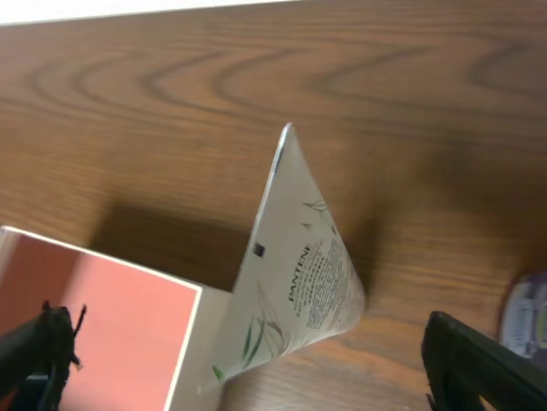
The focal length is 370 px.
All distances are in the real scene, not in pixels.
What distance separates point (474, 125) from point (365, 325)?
180 mm

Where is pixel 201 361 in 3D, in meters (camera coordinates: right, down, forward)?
(-0.047, 0.100, 0.235)

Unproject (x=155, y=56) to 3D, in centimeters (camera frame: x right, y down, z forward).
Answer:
(-13.9, -17.5, 42.4)

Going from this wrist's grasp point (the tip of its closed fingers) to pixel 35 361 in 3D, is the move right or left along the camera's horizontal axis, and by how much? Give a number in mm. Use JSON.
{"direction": "left", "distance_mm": 45}

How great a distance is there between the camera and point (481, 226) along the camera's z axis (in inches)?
11.04

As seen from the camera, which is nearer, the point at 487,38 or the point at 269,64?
the point at 487,38

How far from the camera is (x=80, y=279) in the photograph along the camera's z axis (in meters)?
0.36

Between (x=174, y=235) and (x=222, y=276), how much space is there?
0.211ft

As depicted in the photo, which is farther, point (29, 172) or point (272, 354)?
point (29, 172)

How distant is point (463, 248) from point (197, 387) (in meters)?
0.21

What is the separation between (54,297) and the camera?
0.34 m

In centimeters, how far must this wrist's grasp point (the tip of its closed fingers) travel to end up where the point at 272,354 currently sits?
3.7

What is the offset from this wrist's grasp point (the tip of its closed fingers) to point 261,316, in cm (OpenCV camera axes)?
(0.3, -0.1, 1.8)

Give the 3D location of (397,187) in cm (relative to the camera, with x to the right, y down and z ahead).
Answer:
(9.9, -1.4, 30.5)

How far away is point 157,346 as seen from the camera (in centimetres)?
31.5

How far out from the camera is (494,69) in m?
0.31

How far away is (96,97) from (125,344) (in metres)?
0.29

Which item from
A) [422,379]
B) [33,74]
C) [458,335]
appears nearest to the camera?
[458,335]

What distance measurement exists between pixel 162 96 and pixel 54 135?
0.15 metres

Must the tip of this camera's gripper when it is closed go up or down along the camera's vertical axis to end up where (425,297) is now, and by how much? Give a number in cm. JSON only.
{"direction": "down", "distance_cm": 3.2}

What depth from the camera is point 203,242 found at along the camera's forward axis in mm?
335

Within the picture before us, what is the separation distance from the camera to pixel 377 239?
0.30 metres

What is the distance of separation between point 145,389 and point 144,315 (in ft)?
0.20

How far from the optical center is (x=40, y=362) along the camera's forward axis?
7.8cm

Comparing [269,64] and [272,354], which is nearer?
[272,354]

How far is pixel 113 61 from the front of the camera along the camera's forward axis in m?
0.44

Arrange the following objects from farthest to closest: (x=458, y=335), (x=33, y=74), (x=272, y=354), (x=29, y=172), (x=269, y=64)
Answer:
(x=33, y=74) > (x=29, y=172) > (x=269, y=64) > (x=272, y=354) > (x=458, y=335)
